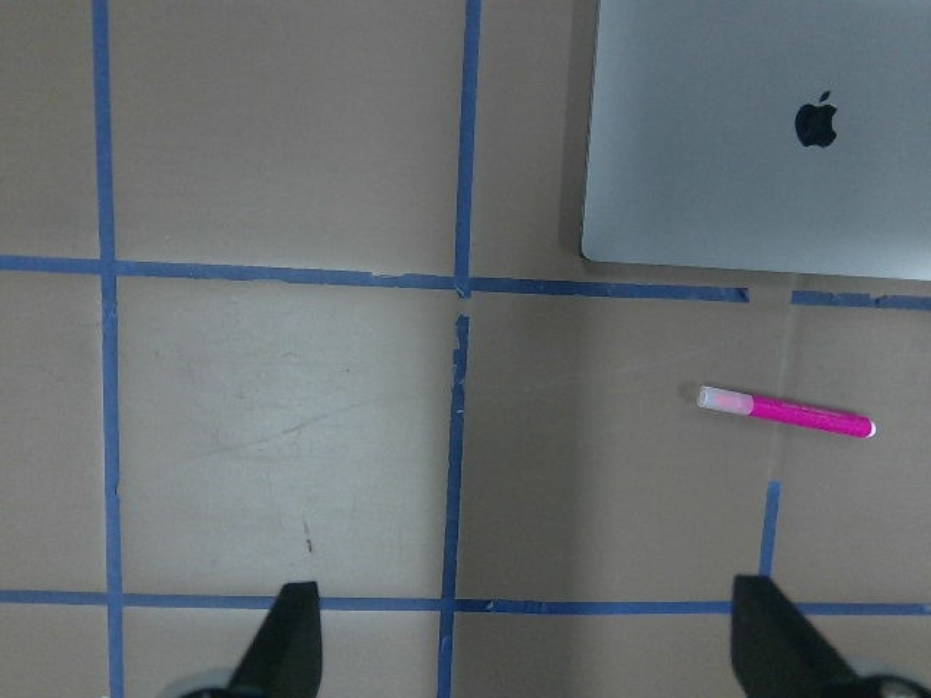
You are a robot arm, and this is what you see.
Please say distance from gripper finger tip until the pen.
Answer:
About 390 millimetres
